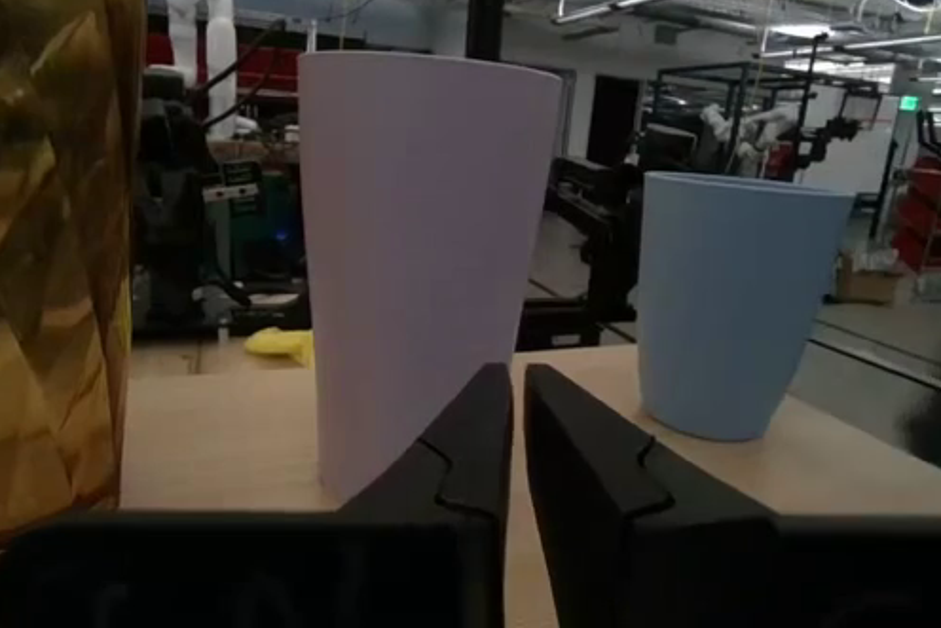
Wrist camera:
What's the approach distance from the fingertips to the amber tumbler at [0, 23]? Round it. That'd be 0.05 m.
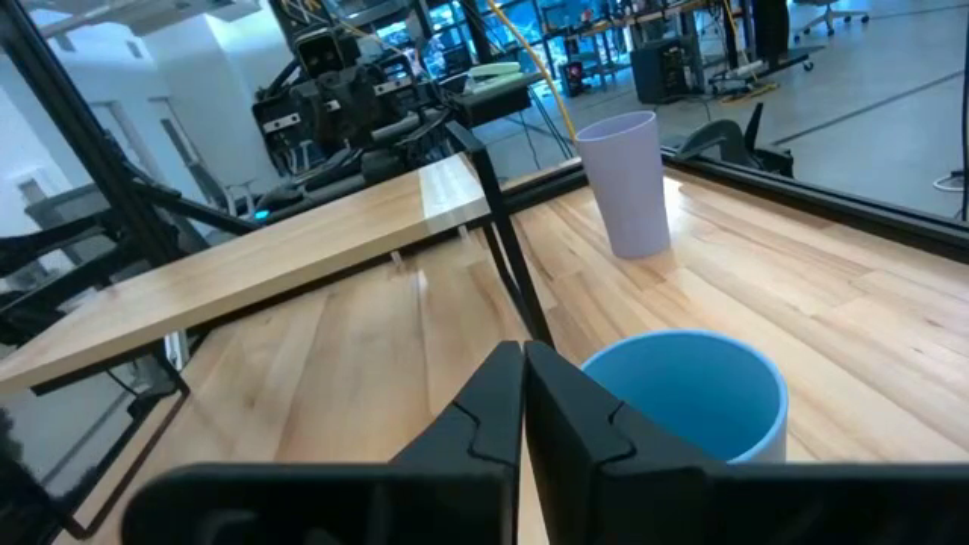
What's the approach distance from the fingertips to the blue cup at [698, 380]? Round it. That'd be 0.09 m.
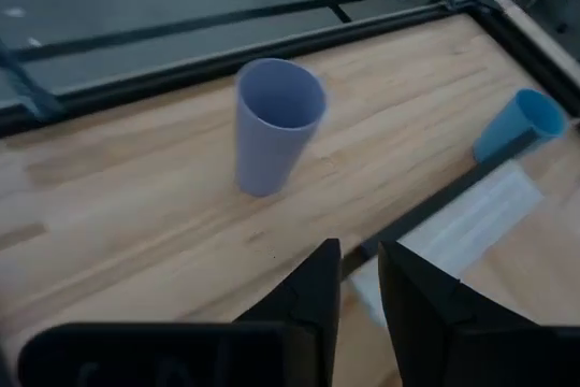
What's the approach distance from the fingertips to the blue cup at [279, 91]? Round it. That'd be 0.24 m.
